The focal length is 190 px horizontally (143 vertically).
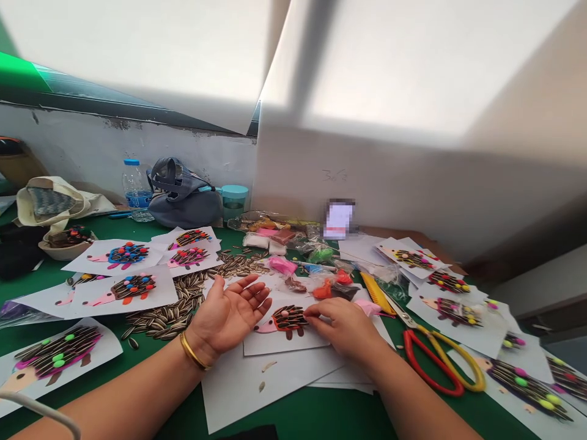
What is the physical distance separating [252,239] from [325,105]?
17.54 inches

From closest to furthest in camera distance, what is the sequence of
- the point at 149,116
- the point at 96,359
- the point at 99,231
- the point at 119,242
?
the point at 96,359 < the point at 119,242 < the point at 149,116 < the point at 99,231

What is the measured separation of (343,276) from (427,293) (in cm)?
19.2

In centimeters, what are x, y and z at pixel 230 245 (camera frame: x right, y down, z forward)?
(-17.1, 9.4, 50.6)

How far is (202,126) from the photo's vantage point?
453 millimetres

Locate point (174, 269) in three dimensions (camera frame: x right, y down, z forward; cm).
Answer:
(-25.5, 14.2, 38.7)

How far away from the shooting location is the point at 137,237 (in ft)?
1.672

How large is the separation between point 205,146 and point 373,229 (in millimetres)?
610

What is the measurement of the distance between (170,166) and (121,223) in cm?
28.7

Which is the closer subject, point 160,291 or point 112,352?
point 112,352

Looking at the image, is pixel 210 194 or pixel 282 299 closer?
pixel 282 299

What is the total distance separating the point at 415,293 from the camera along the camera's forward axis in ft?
1.568

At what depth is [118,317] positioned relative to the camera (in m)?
0.293

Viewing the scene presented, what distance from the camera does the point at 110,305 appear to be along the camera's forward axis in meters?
0.288

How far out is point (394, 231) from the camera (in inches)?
27.14

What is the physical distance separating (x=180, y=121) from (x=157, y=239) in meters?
0.381

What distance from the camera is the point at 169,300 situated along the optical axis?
33.0 cm

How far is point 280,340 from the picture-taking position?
0.323 meters

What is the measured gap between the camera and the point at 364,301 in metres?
0.403

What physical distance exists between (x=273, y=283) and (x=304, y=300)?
3.11 inches

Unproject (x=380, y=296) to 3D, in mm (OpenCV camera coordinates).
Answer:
(185, 221, 444)

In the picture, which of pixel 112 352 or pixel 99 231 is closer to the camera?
pixel 112 352

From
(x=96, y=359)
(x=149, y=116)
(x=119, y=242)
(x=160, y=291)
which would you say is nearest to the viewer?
(x=96, y=359)
